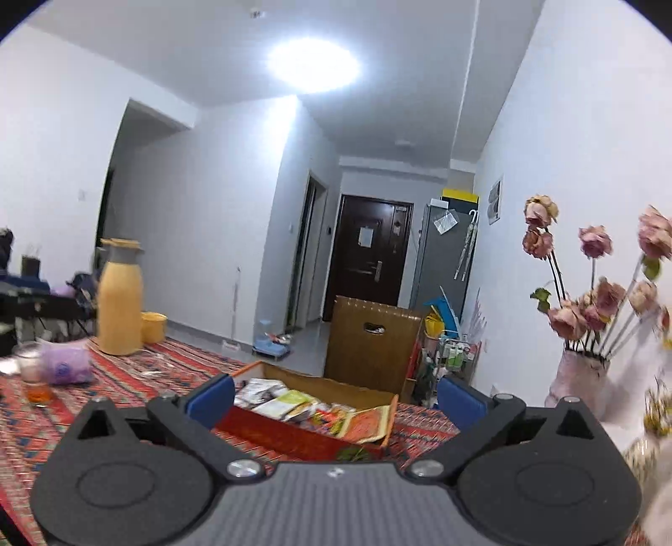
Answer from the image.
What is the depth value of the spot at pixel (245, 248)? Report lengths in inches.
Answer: ~118.5 inches.
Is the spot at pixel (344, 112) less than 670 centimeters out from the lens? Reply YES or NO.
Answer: YES.
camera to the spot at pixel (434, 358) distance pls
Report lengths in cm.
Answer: ~241.6 centimeters.
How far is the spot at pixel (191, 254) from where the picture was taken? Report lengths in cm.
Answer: ~318.7 centimeters.
